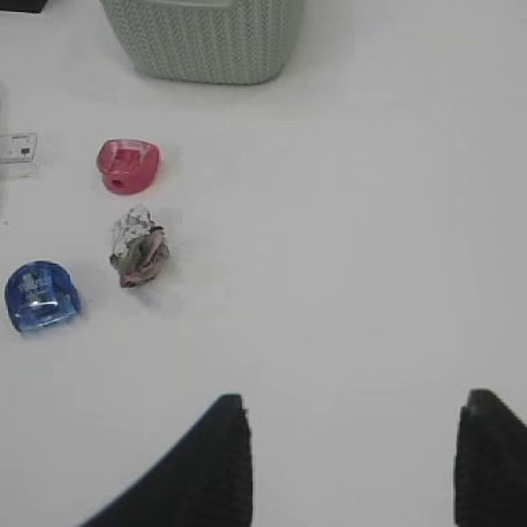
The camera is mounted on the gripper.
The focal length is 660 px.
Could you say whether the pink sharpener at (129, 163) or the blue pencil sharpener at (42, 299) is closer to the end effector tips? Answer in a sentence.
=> It's the blue pencil sharpener that's closer.
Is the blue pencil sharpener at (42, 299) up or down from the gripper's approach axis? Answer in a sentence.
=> It's down in the gripper's frame.
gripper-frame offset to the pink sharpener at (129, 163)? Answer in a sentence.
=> Shift 0.142 m left, 0.042 m down and 0.336 m forward.
